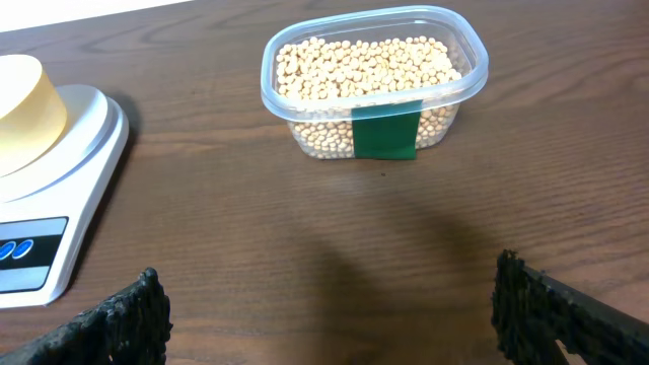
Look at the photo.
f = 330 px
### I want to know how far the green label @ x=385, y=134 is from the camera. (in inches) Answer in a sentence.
The depth of the green label @ x=385, y=134 is 9.3 inches.

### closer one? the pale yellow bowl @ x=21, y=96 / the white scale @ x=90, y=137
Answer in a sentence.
For the pale yellow bowl @ x=21, y=96 versus the white scale @ x=90, y=137, closer to the camera is the pale yellow bowl.

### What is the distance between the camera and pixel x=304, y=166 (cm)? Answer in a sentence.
The estimated depth of pixel x=304, y=166 from the camera is 27.4 centimetres.

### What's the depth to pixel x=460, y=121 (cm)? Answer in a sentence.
The camera sees pixel x=460, y=121 at a depth of 28.2 centimetres.

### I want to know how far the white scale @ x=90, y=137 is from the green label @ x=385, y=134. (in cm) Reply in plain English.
Straight-line distance, the white scale @ x=90, y=137 to the green label @ x=385, y=134: 24.9 centimetres.

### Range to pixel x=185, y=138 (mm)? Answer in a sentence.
The distance from the camera to pixel x=185, y=138 is 317 millimetres.

